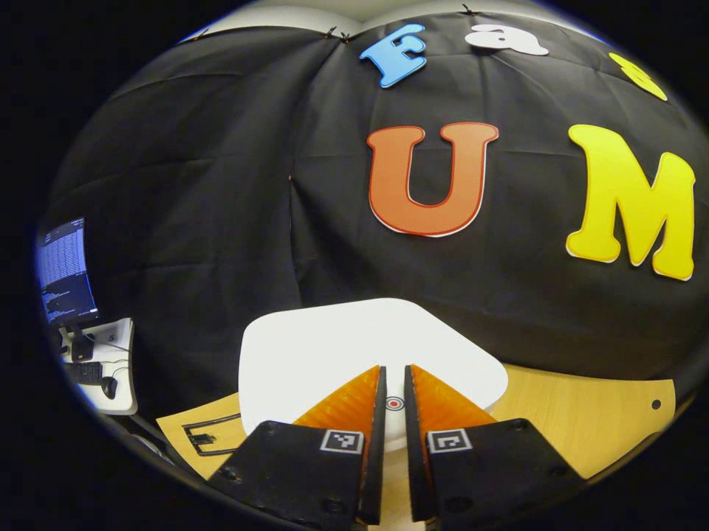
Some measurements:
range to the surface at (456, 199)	41.6 centimeters
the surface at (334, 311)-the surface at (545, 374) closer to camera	the surface at (334, 311)
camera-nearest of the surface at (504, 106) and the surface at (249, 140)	the surface at (504, 106)
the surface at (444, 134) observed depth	39.6 centimeters
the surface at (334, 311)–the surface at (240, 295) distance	55.6 centimeters
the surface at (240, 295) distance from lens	69.1 centimeters
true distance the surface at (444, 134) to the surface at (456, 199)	16.7 centimeters
